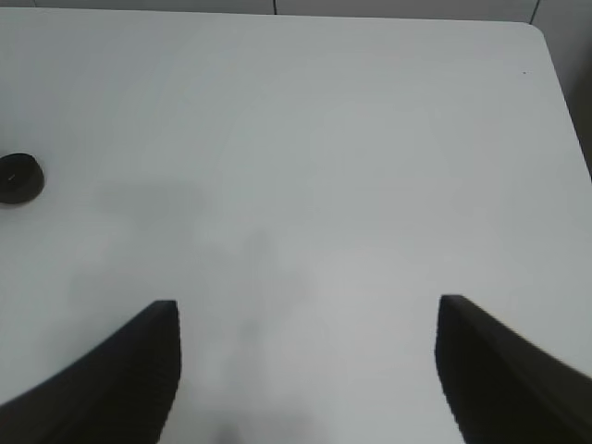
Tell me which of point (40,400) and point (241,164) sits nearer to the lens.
point (40,400)
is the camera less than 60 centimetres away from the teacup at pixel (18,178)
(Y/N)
Y
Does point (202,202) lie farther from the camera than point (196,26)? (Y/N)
N
